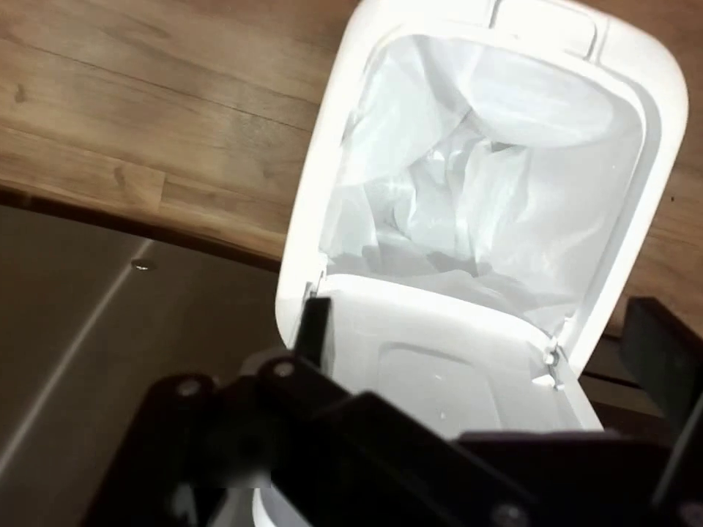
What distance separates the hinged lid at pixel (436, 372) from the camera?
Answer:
47.8 cm
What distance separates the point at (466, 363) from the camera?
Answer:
50.3 cm
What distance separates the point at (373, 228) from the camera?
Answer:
72.0 cm
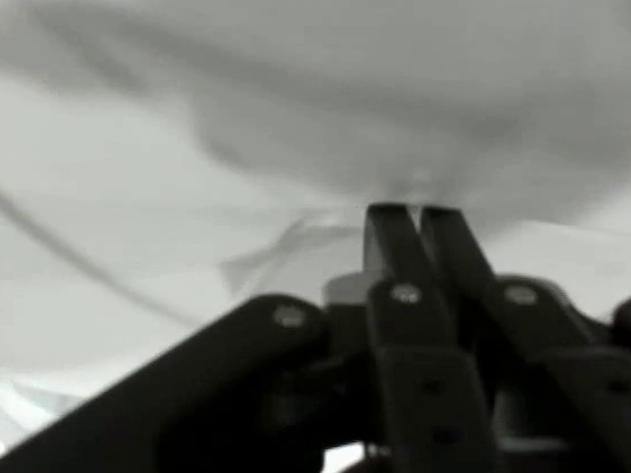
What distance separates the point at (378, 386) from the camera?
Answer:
10.0 cm
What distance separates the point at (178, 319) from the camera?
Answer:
21.5 cm
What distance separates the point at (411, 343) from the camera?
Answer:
11.5 cm
